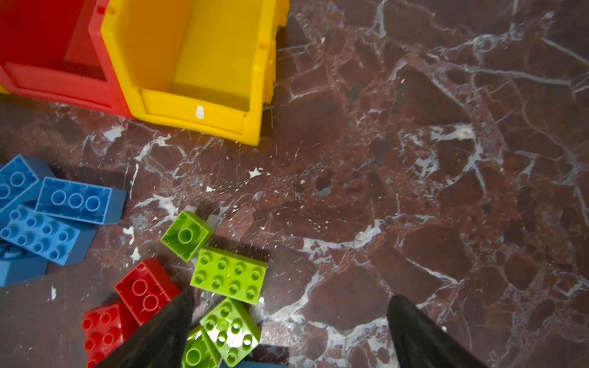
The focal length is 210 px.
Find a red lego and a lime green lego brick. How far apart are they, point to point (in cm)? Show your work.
Red lego: at (146, 289), depth ≈ 18.7 cm
Lime green lego brick: at (228, 274), depth ≈ 19.4 cm
Difference across the image ≈ 7.3 cm
Depth difference = 19.4 − 18.7 = 0.7 cm
Straight-line distance = √(difference across the image² + depth difference²) = √(7.3² + 0.7²) = 7.3 cm
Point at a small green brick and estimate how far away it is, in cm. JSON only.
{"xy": [189, 233], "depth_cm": 20.2}
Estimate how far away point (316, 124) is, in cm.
23.0
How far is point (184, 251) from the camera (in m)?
0.20
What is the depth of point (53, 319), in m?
0.20
